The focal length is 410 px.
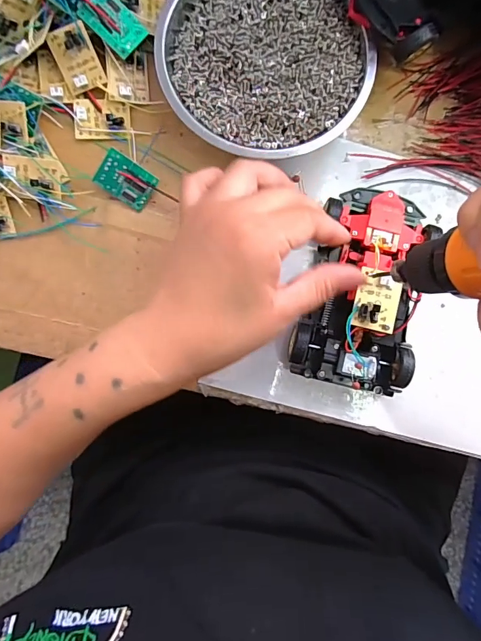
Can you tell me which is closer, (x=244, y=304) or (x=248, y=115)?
(x=244, y=304)

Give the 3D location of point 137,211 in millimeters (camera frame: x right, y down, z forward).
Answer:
(-76, -83, 312)

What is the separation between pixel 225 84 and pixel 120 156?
9.0 cm

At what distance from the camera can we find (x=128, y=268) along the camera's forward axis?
1.029 ft

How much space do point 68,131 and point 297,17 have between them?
184 mm

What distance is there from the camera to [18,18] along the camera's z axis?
0.288 meters

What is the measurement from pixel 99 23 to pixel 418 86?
242mm

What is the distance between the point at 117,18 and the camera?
0.947ft

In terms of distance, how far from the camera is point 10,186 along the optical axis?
298mm

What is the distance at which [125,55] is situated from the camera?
0.968 ft

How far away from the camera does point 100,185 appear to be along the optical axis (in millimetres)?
306

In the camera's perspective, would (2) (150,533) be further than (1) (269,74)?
No

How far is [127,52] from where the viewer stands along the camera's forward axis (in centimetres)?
29.5

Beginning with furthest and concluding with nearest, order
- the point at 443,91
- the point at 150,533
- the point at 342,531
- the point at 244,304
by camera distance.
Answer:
the point at 443,91 → the point at 342,531 → the point at 150,533 → the point at 244,304

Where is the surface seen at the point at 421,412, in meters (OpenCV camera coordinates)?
(0.149, 0.075, 0.330)

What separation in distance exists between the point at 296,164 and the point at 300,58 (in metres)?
0.071

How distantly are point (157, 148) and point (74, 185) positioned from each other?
67mm

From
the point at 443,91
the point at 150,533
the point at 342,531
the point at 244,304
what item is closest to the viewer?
the point at 244,304

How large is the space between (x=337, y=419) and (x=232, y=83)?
0.829ft

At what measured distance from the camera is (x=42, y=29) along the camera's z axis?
28.8 cm

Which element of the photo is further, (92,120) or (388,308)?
(92,120)

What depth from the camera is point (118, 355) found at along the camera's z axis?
0.707 ft

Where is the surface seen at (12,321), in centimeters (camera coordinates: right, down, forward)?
(-16.7, 0.0, 31.5)
